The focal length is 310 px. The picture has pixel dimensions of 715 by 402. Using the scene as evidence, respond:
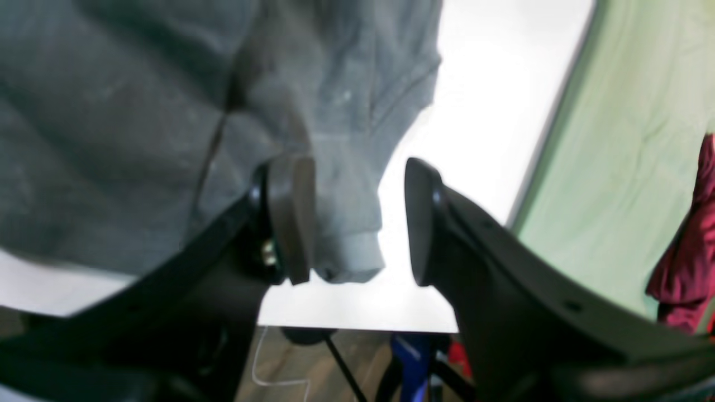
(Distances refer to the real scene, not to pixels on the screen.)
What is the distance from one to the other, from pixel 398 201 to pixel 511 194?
106 mm

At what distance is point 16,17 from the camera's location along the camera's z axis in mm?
102

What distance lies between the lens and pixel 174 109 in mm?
127

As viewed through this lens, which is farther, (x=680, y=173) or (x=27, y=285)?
(x=680, y=173)

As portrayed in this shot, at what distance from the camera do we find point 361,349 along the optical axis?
1.11 m

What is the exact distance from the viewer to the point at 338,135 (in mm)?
163

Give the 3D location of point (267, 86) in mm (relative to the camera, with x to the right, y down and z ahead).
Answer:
(-41, -53, 139)

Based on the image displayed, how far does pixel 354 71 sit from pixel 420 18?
51 millimetres

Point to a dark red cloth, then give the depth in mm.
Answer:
(687, 250), 395 mm

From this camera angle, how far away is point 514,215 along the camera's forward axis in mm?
247

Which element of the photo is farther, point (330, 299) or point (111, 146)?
point (330, 299)

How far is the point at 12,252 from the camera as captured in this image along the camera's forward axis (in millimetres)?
115

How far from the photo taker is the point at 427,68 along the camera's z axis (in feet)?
0.58

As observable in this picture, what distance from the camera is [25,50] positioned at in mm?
104

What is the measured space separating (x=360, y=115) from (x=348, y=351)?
3.591ft

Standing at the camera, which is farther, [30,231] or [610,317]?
[30,231]

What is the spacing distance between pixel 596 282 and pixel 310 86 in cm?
37.4

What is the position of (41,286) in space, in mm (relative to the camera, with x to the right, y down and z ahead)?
(-128, 34, 122)
